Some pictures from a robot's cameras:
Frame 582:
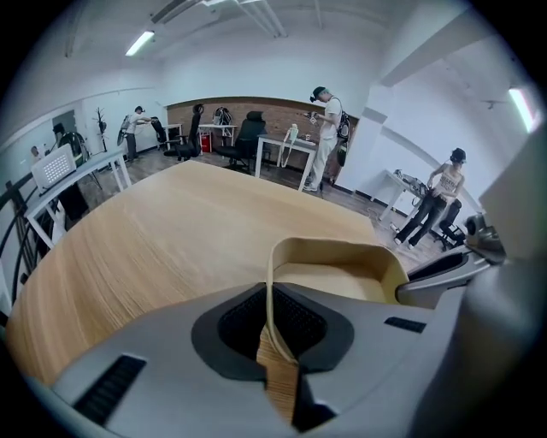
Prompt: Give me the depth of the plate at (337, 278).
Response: The plate at (337, 278) sits about 0.5 ft away.

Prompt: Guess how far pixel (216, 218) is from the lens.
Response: Estimated at 0.9 ft.

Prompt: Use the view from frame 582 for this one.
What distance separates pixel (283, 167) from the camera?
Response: Close to 9.1 ft.

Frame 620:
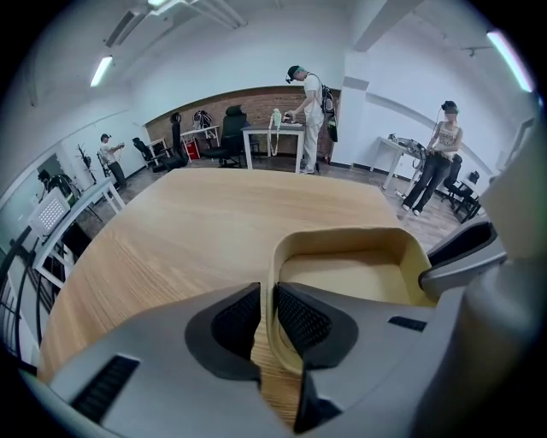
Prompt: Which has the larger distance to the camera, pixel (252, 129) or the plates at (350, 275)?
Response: It's pixel (252, 129).

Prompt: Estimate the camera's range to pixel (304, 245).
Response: 0.4 ft or so.

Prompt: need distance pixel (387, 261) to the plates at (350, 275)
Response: They're about 0.2 ft apart.

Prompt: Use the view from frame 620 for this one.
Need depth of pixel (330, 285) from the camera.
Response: It's about 0.4 ft away.

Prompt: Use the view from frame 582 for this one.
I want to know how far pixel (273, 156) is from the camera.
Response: Depth: 8.8 ft.

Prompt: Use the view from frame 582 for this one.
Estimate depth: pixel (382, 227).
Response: Looks like 5.6 ft.

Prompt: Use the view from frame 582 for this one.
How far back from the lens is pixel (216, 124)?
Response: Close to 7.6 ft.

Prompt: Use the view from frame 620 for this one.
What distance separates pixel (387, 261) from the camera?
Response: Estimated at 0.4 ft.

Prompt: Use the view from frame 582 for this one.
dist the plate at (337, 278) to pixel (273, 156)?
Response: Somewhere around 9.6 ft.

